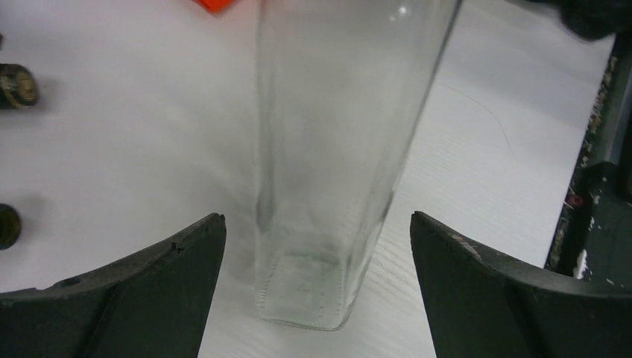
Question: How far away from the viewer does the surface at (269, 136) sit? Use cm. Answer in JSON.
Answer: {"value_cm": 24.1}

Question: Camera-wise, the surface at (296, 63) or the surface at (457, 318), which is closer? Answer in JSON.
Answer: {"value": "surface at (457, 318)"}

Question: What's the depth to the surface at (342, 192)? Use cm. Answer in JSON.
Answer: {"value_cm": 23.0}

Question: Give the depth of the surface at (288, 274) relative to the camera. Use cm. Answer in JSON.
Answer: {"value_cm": 21.1}

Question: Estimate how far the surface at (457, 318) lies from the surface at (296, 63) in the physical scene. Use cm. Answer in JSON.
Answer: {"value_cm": 22.3}

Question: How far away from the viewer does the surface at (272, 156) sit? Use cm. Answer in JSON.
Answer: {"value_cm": 23.6}

